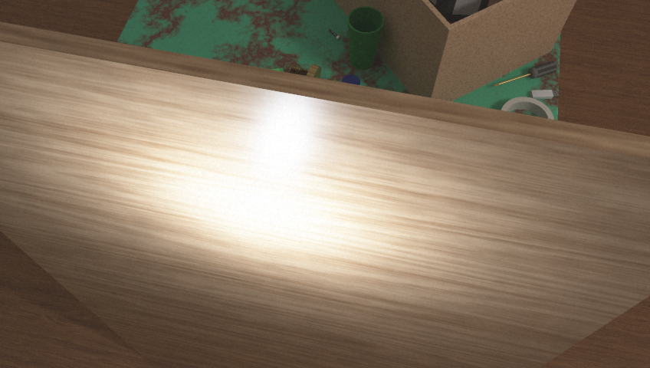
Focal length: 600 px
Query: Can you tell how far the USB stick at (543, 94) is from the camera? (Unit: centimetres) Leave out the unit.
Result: 112.0
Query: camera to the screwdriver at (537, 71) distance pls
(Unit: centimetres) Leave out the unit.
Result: 113.3
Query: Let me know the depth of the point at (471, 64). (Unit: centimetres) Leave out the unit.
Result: 104.7
